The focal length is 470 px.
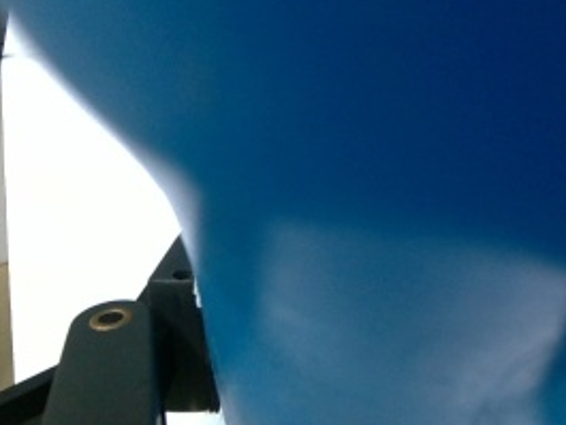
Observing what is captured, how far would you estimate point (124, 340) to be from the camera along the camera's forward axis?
0.231 ft

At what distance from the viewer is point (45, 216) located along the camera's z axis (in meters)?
0.233

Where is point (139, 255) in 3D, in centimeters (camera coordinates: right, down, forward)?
(-6.3, 1.9, 20.8)

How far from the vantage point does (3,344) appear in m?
0.361

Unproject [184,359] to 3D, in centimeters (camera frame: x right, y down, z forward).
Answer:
(-1.7, 2.5, 8.1)

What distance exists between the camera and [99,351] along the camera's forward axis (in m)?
0.068

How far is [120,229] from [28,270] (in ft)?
0.134

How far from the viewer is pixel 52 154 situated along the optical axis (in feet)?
0.895

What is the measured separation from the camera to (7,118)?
12.04 inches

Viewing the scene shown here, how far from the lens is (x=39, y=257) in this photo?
0.213 metres

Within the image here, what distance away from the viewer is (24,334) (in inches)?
7.20

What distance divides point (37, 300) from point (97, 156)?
0.321 ft

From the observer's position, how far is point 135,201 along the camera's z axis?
23.6cm

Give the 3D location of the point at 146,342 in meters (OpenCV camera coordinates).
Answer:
(-0.020, 0.019, 0.069)
